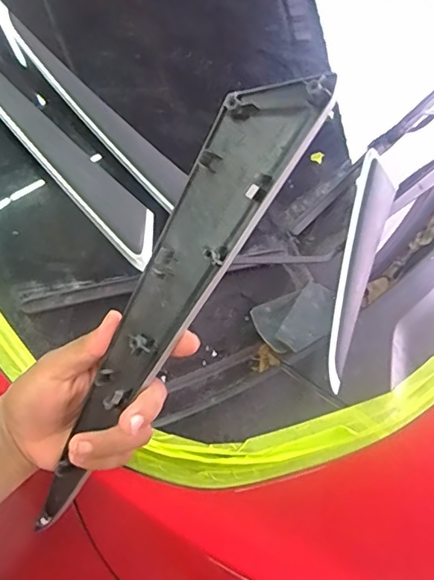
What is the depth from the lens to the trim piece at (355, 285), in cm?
67.5
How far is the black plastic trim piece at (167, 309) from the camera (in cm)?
34.7
